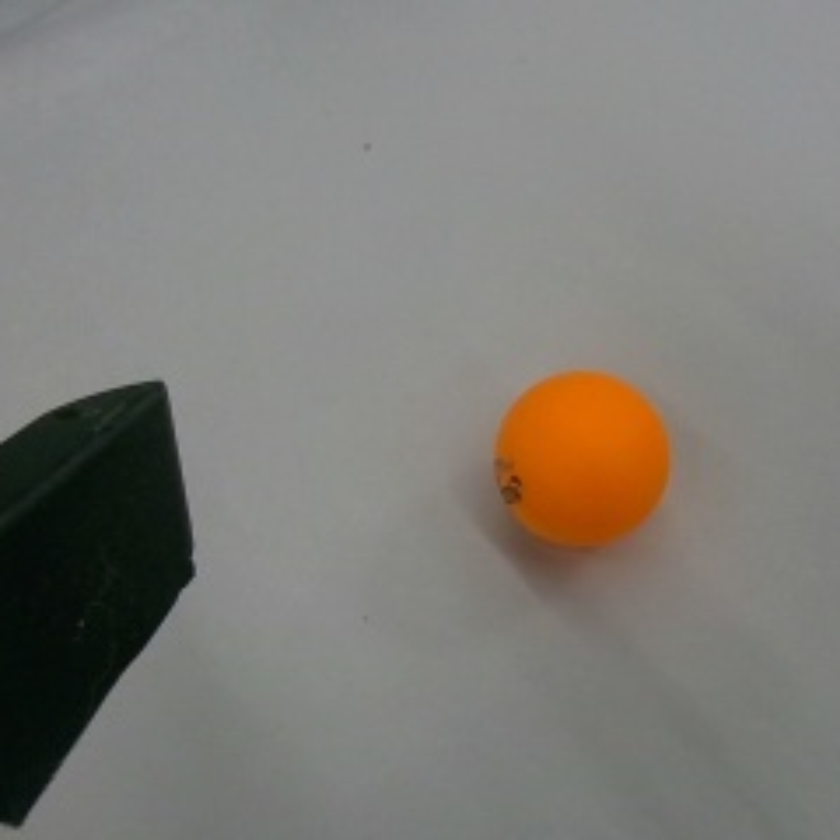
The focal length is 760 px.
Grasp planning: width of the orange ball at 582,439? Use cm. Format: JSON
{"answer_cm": 3.9}

